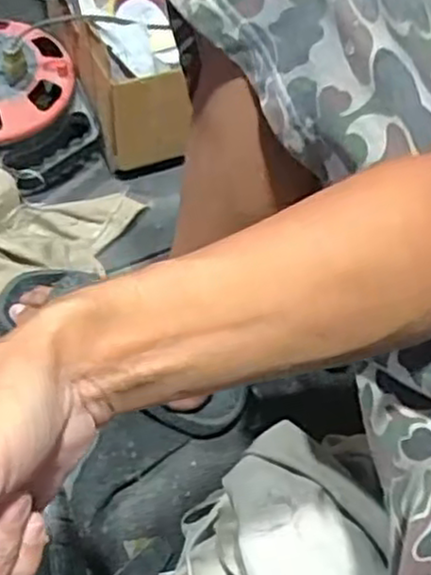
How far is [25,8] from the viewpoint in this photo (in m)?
1.149

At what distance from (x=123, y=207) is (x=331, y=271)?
0.580 m

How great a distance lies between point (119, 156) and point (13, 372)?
0.669m

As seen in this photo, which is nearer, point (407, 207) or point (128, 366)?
point (128, 366)

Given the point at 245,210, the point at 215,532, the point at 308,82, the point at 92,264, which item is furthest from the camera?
the point at 92,264

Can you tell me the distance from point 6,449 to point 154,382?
85 millimetres

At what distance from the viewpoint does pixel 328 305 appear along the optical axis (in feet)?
1.119

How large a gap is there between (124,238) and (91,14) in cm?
24.6

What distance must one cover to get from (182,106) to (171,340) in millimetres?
610

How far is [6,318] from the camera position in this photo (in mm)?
743

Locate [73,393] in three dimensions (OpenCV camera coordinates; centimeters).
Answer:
(-5.7, 4.3, 28.1)

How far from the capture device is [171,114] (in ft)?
2.873

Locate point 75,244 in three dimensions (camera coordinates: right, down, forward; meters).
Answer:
(-0.166, -0.050, 0.850)

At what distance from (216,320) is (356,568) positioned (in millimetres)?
331

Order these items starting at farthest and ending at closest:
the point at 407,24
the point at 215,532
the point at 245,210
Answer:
the point at 215,532, the point at 245,210, the point at 407,24

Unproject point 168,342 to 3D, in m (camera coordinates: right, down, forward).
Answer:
(-0.021, 0.024, 0.309)

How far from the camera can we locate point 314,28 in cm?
44.0

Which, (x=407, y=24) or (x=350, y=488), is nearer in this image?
(x=407, y=24)

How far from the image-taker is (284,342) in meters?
0.336

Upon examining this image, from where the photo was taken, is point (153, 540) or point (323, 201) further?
point (153, 540)

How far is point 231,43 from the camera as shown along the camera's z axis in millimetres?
477

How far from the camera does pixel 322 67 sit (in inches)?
17.69

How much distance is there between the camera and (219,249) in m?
0.334
